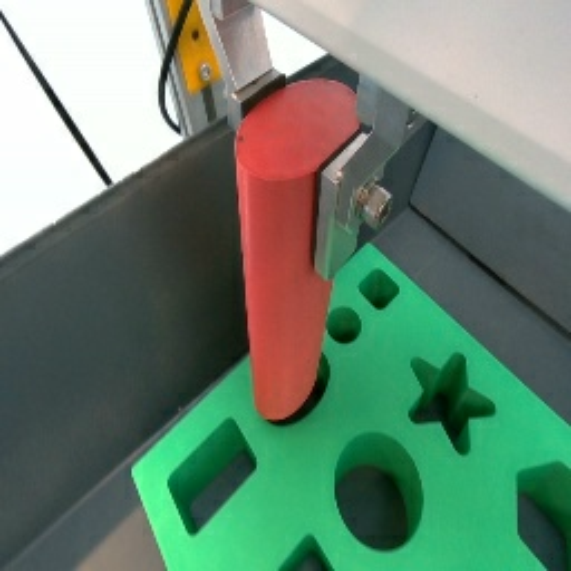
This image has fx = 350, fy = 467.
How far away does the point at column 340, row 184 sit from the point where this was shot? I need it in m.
0.111 metres

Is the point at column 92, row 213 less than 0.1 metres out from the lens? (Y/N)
N

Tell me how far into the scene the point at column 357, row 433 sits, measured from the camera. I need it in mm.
227 millimetres

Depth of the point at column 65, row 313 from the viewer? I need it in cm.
22.7 centimetres

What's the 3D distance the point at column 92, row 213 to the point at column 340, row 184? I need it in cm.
17.6 centimetres

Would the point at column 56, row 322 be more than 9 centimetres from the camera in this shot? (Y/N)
Y

